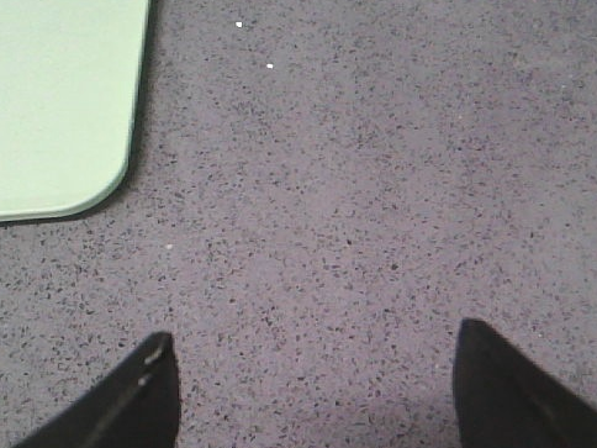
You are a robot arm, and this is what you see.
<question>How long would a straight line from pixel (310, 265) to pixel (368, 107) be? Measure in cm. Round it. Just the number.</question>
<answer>11</answer>
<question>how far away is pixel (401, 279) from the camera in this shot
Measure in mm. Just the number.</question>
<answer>304</answer>
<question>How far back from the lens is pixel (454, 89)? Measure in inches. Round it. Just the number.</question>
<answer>15</answer>
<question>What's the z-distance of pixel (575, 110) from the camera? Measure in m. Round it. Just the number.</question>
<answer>0.36</answer>
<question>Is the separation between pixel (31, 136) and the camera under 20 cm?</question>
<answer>no</answer>
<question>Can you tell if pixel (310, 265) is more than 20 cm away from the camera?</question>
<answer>yes</answer>
